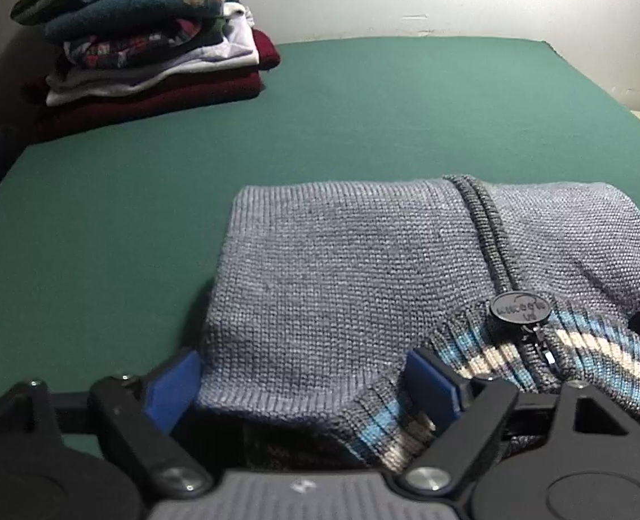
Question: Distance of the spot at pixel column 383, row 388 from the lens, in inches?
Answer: Approximately 5.7 in.

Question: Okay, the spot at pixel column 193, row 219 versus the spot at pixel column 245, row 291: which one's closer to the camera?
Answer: The spot at pixel column 245, row 291.

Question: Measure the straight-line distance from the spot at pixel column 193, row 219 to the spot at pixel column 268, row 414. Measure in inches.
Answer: Approximately 7.6 in.

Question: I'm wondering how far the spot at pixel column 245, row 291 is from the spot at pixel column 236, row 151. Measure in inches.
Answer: Approximately 8.8 in.

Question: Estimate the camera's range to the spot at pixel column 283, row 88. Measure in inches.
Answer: Approximately 17.8 in.

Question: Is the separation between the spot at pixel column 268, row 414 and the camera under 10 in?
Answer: Yes.

